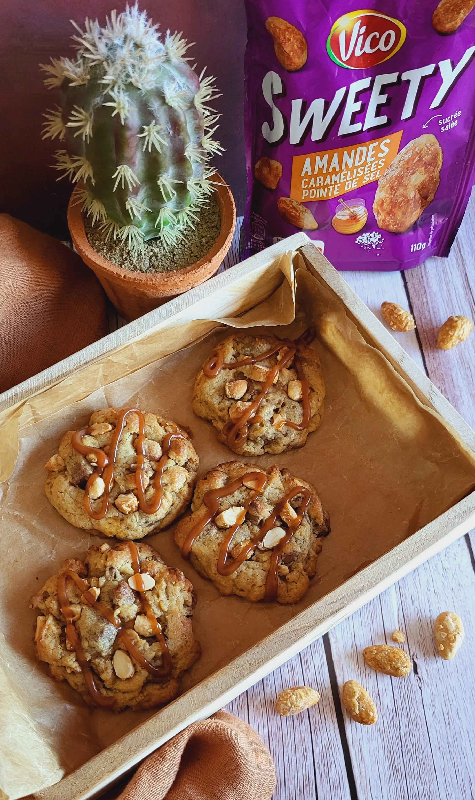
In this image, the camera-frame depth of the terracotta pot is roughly 508 mm.
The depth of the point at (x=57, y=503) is 497 mm.
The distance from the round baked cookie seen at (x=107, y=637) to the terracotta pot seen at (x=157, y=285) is 190 mm.
